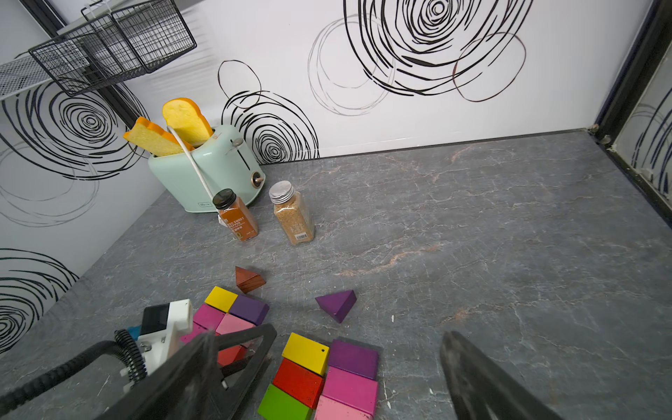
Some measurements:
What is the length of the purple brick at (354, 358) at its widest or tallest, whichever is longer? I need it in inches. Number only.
2.4
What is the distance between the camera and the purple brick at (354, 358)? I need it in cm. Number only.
29.1
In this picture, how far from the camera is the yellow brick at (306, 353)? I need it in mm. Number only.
310
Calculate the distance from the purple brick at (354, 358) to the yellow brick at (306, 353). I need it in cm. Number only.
6.4
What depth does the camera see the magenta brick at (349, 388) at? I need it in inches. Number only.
10.7
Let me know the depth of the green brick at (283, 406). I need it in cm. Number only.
27.8
